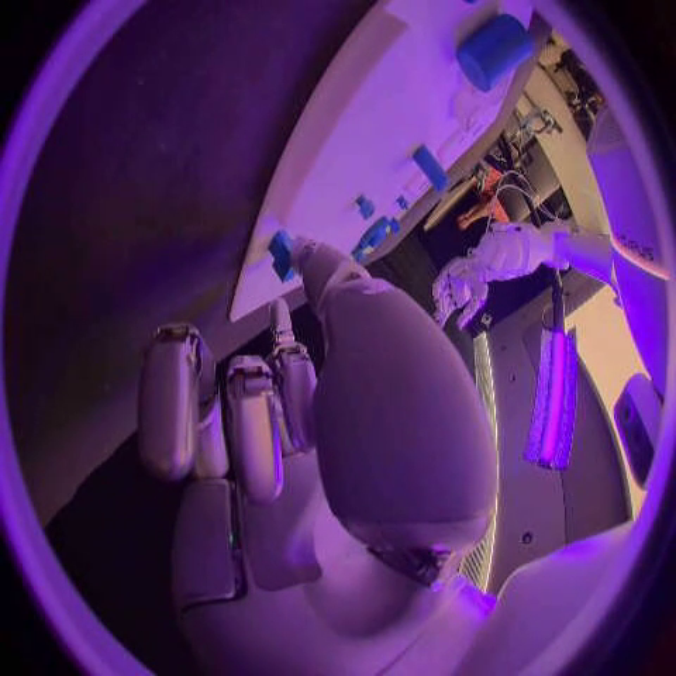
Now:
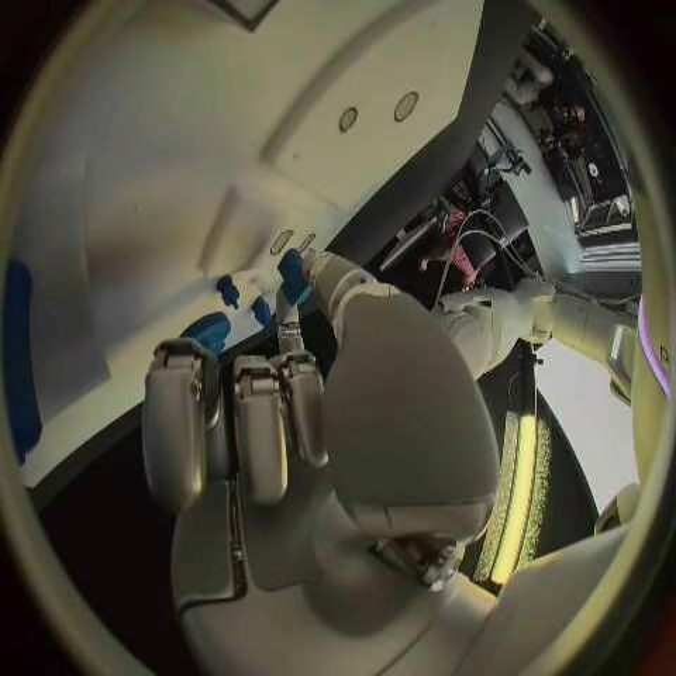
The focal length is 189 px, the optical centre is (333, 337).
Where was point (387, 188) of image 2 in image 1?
[457, 160]
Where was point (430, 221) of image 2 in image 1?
[470, 180]
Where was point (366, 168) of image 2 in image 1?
[457, 153]
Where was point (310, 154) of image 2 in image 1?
[449, 150]
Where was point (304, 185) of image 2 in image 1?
[442, 160]
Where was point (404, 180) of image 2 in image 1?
[465, 155]
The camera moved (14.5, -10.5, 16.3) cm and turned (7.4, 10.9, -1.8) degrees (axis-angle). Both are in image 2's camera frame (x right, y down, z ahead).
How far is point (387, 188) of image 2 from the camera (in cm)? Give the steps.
Same point in image 1: (457, 160)
Lens distortion: too large to triangulate
Depth by eye ≈ 20.3 cm
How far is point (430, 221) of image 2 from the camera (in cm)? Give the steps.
Same point in image 1: (470, 180)
Lens distortion: too large to triangulate
Depth by eye ≈ 122.7 cm
